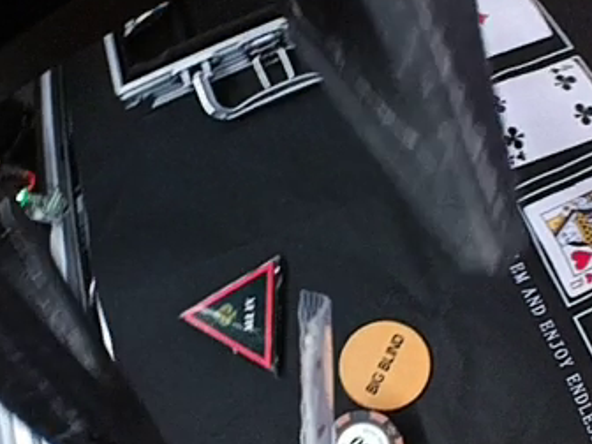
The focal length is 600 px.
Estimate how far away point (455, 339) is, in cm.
31.6
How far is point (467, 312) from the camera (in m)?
0.32
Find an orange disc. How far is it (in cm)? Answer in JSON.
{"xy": [384, 358], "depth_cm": 31.5}
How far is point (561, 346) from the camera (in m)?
0.30
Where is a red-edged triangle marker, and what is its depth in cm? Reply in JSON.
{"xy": [240, 316], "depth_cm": 33.4}
